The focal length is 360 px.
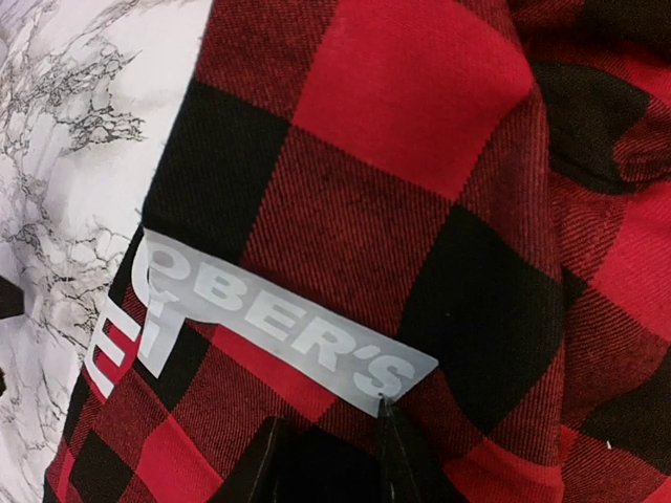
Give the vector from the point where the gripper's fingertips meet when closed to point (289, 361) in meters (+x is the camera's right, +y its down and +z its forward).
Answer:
(-0.011, -0.021, 0.001)

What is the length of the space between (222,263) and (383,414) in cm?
5.7

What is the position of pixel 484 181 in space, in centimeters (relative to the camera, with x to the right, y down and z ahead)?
(3.4, -1.4, 7.1)

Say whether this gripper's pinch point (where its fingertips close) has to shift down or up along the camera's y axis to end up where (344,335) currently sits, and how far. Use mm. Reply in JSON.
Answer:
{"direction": "up", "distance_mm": 30}

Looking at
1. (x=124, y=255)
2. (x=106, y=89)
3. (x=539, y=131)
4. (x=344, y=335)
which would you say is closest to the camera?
(x=539, y=131)

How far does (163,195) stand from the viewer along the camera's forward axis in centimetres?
8.5

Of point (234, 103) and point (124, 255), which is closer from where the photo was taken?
point (234, 103)

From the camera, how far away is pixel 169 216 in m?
0.084

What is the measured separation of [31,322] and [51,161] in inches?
3.59

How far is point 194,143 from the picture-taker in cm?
8.0

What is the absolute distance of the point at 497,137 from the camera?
68mm

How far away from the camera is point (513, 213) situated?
6.6cm

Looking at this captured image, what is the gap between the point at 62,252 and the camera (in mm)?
147

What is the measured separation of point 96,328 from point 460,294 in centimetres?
13.3

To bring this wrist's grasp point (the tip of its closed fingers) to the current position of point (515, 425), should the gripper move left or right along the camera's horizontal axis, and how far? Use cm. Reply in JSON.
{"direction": "right", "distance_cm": 4.0}

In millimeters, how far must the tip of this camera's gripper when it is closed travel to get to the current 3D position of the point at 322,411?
8

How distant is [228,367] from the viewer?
100 millimetres

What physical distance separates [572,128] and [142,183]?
0.152 meters

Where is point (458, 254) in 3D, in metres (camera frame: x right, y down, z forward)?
(0.028, 0.001, 0.075)

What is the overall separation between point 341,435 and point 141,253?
94mm

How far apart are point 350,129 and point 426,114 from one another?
0.017 meters

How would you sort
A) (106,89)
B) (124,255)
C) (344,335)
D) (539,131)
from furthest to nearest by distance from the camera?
(106,89) > (124,255) > (344,335) > (539,131)

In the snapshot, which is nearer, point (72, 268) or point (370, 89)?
point (370, 89)

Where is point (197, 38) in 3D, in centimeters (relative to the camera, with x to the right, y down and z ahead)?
(-6.0, -9.7, 14.1)

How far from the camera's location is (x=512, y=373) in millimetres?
66

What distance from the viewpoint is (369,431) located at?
8.8cm

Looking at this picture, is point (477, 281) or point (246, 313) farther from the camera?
point (246, 313)
